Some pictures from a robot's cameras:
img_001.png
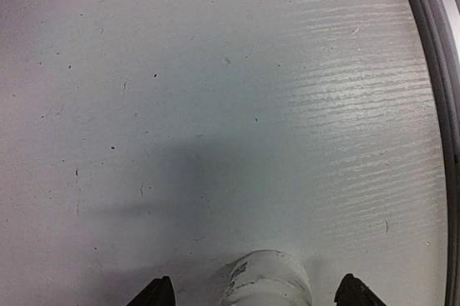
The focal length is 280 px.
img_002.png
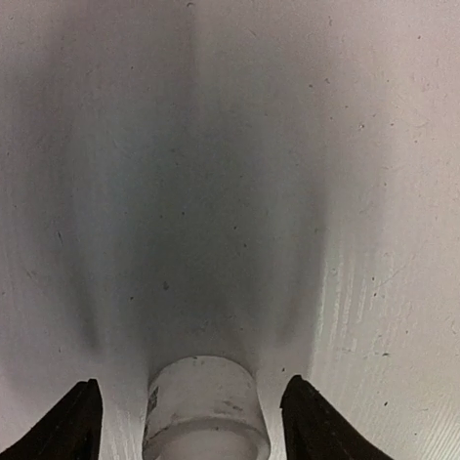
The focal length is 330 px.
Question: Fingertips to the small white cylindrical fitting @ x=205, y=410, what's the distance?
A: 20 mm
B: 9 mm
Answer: A: 20 mm

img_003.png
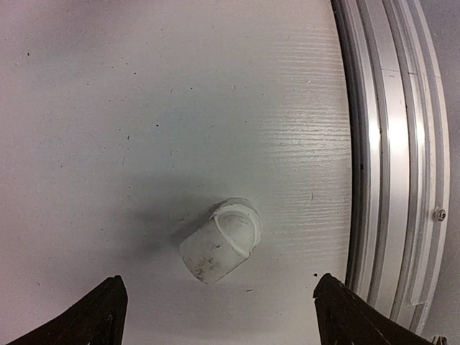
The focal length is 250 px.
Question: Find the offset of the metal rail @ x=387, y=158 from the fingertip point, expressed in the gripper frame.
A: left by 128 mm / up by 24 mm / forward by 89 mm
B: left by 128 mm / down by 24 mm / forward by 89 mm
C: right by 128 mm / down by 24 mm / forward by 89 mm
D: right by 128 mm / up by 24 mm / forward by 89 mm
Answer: D: right by 128 mm / up by 24 mm / forward by 89 mm

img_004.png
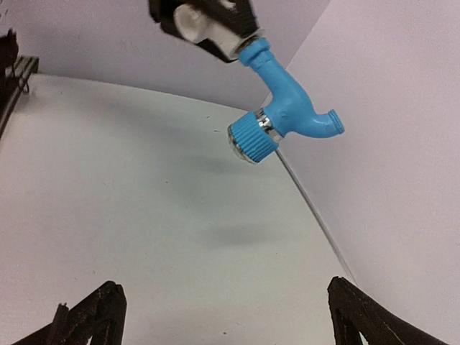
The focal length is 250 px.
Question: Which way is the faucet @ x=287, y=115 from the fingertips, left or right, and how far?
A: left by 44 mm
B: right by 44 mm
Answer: B: right by 44 mm

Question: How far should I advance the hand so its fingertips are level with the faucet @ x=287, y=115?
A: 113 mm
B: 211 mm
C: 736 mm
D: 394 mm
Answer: A: 113 mm

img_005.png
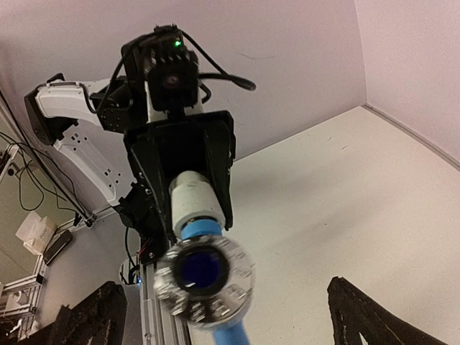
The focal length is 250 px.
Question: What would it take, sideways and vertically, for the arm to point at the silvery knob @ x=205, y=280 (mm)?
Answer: Left by 9 mm / up by 15 mm

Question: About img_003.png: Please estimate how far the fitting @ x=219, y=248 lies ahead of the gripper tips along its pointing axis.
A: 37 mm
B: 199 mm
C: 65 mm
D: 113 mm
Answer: A: 37 mm

